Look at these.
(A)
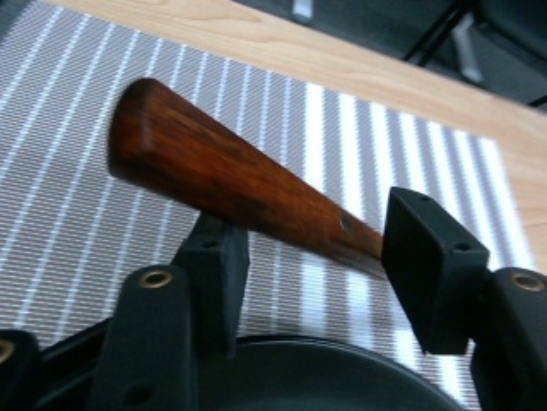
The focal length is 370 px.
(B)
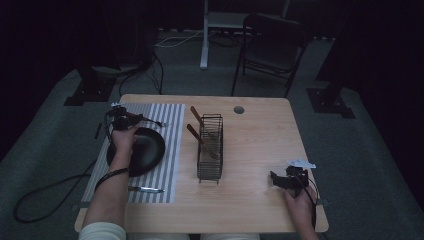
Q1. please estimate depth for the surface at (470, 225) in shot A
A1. 21.7 centimetres

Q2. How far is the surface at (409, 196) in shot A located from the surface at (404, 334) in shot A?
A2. 9.8 centimetres

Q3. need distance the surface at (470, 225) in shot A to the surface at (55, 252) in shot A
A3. 21.4 centimetres

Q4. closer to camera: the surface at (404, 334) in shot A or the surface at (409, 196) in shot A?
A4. the surface at (409, 196) in shot A

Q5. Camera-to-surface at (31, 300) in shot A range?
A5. 13.2 centimetres

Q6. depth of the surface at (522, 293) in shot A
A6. 6.5 centimetres

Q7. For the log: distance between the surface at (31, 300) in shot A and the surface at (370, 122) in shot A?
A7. 19.7 centimetres

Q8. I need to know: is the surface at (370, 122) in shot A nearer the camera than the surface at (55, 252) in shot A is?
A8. no

